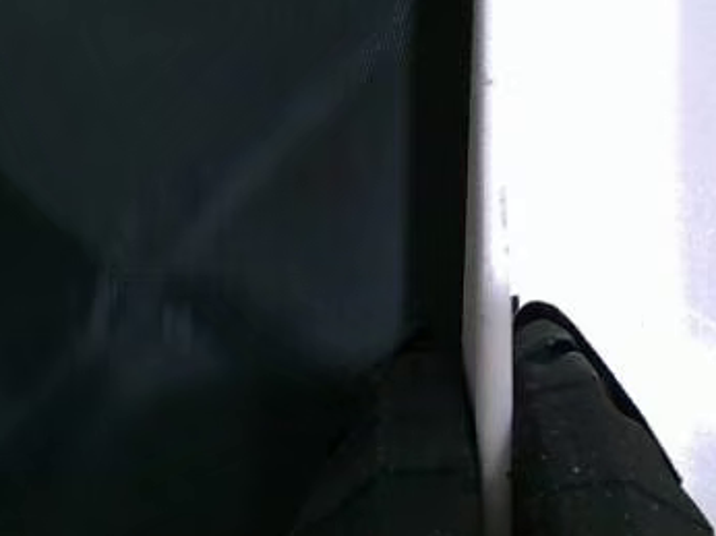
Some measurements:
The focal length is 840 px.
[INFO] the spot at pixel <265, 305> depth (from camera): 12.1 cm
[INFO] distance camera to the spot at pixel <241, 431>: 11.5 cm
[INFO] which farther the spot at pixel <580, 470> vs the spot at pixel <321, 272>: the spot at pixel <321, 272>
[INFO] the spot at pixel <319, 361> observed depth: 11.8 cm
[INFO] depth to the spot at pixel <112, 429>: 11.5 cm
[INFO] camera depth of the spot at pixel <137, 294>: 12.1 cm
